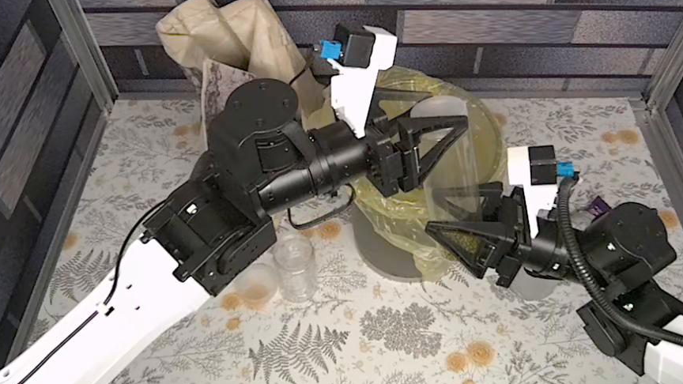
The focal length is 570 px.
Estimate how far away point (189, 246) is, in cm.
44.6
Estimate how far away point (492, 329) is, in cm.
91.1
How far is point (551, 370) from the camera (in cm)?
87.0
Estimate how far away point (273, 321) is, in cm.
92.0
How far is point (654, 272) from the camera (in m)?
0.52
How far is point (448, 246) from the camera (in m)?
0.61
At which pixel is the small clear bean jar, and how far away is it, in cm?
(299, 279), 93.9 cm
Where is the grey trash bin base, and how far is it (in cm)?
(401, 259), 72.5 cm
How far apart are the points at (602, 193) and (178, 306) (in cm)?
87.3
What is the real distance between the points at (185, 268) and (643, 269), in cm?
40.6
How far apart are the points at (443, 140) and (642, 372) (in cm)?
31.1
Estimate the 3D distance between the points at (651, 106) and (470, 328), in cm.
69.5
